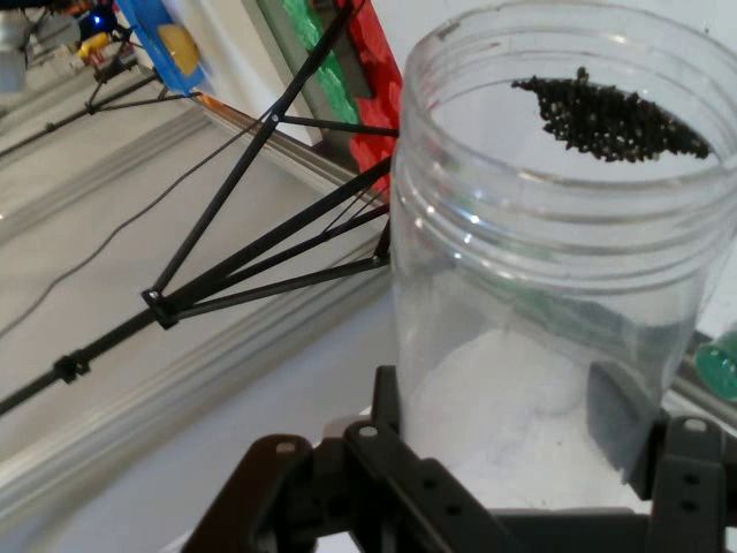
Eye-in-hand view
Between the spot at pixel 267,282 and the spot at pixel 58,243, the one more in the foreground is the spot at pixel 267,282.
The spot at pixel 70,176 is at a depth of 3.1 metres.
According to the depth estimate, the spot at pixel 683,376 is 0.7 metres from the camera.
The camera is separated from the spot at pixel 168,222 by 2.2 metres.
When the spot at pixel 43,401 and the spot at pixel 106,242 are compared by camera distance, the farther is the spot at pixel 106,242.
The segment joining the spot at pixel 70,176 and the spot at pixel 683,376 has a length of 2.9 metres.
